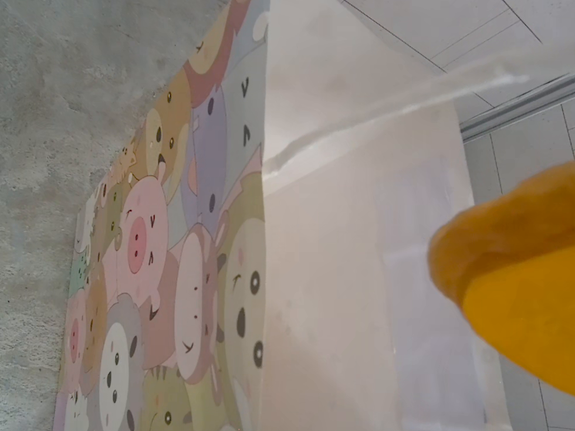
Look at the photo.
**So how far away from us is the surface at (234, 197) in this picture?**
12 cm.

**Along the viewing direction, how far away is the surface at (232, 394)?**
9 cm.

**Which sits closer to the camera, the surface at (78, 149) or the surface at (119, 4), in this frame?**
The surface at (78, 149).

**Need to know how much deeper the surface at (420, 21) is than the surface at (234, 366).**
54 cm.

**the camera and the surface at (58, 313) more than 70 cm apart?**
No.

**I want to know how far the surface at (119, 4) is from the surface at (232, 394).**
43 cm.

